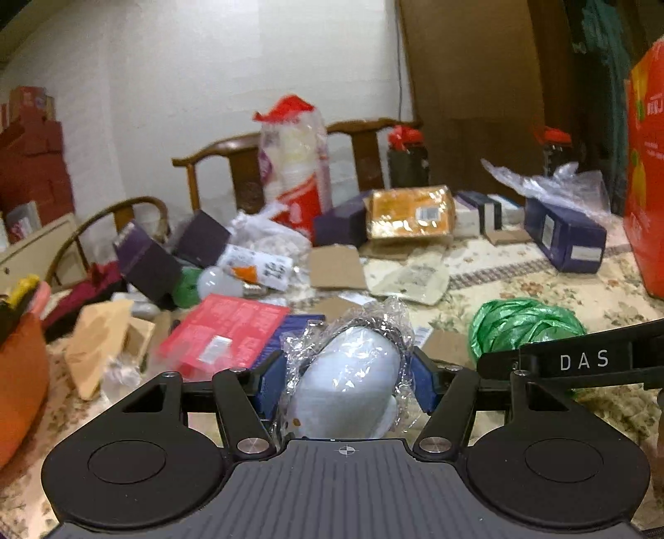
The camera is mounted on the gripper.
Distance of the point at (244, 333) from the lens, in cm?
Roughly 23.2 cm from the viewpoint.
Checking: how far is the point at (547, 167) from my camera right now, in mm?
Around 477 mm.
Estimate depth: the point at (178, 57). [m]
Its depth is about 0.944 m.
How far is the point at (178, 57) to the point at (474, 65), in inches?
Straight line: 47.3 in.
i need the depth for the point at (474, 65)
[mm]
781 mm, roughly.
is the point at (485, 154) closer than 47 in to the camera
yes
